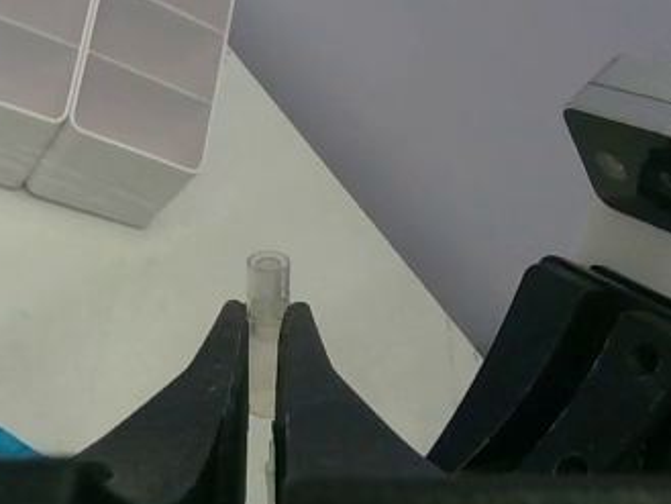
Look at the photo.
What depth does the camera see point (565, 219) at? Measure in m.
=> I'd estimate 0.704 meters.
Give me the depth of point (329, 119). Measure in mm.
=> Depth: 791 millimeters.
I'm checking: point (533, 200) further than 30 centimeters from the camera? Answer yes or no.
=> Yes
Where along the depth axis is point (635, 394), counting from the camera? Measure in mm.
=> I'd say 196 millimeters.
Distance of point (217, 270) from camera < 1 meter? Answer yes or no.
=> Yes
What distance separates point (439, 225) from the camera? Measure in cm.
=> Approximately 76.6 centimeters.
